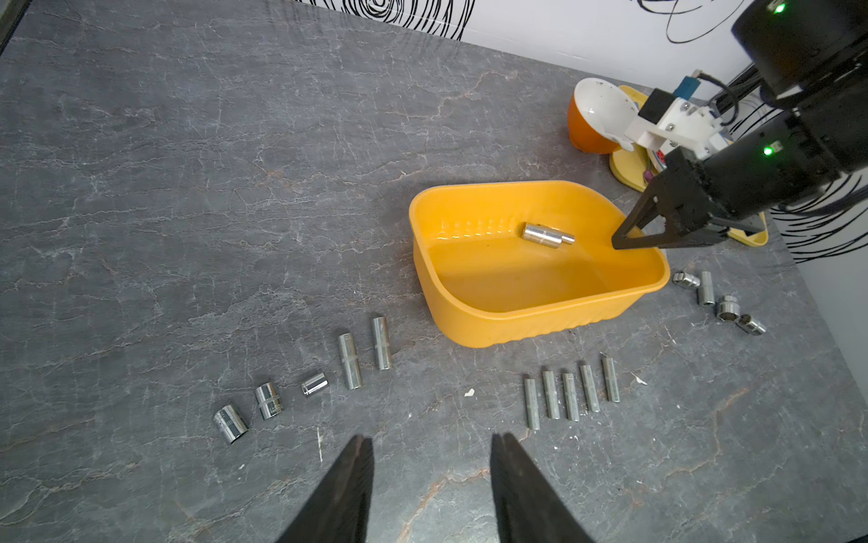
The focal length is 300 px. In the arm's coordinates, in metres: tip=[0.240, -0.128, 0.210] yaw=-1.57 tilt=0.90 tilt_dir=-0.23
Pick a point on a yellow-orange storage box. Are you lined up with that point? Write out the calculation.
Yellow-orange storage box: at (516, 325)
Spot straight below the gripper: (370, 423)
Gap right in the picture ≈ 0.114 m
Gap up in the picture ≈ 0.074 m
Picture right, in the arm's axes = (cos(yaw), sin(yaw)) = (cos(-1.57), sin(-1.57)) = (0.001, -1.000)
Picture up, in the arm's axes = (-sin(yaw), cos(yaw)) = (1.000, 0.001)
Move = gap right × picture right + gap up × picture up = 0.114 × (0.001, -1.000) + 0.074 × (1.000, 0.001) = (0.074, -0.114) m
Target = tip + move = (0.240, -0.128) + (0.074, -0.114) = (0.314, -0.242) m
Distance to move = √(0.074² + (-0.114)²) = 0.136 m
Lined up (within 0.02 m)? 0.136 ≥ 0.02, so no
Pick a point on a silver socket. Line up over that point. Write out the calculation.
Silver socket: at (545, 233)
Spot straight below the gripper: (370, 423)
Gap right in the picture ≈ 0.199 m
Gap up in the picture ≈ 0.200 m
Picture right, in the arm's axes = (cos(yaw), sin(yaw)) = (cos(-1.57), sin(-1.57)) = (0.001, -1.000)
Picture up, in the arm's axes = (-sin(yaw), cos(yaw)) = (1.000, 0.001)
Move = gap right × picture right + gap up × picture up = 0.199 × (0.001, -1.000) + 0.200 × (1.000, 0.001) = (0.200, -0.199) m
Target = tip + move = (0.240, -0.128) + (0.200, -0.199) = (0.440, -0.327) m
Distance to move = √(0.200² + (-0.199)²) = 0.282 m
Lined up before moving (within 0.02 m)? 0.282 ≥ 0.02, so no
